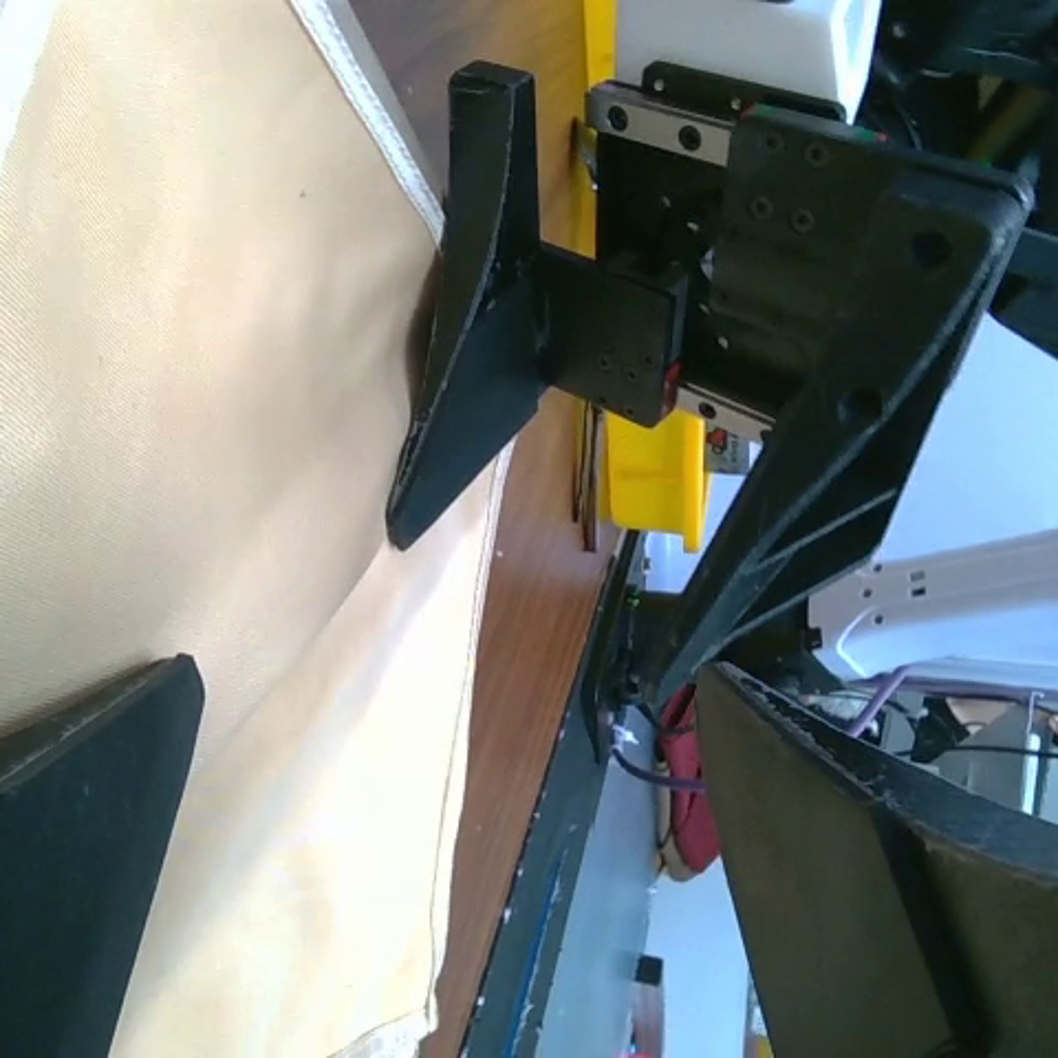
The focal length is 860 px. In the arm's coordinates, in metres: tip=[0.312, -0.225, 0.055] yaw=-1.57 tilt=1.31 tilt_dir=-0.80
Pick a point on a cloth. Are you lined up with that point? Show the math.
Cloth: at (139, 457)
Going straight down, the gripper lands at: (211, 654)
Error right in the image ≈ -0.019 m
Error up in the image ≈ 0.038 m
Image right, in the arm's axes = (cos(yaw), sin(yaw)) = (cos(-1.57), sin(-1.57)) = (0.001, -1.000)
Image up, in the arm's axes = (-sin(yaw), cos(yaw)) = (1.000, 0.001)
Move = error right × image right + error up × image up = -0.019 × (0.001, -1.000) + 0.038 × (1.000, 0.001) = (0.038, 0.019) m
Goal = tip + move = (0.312, -0.225) + (0.038, 0.019) = (0.350, -0.206) m
Distance to move = √(0.038² + 0.019²) = 0.042 m
Lined up (within 0.02 m)? 0.042 ≥ 0.02, so no
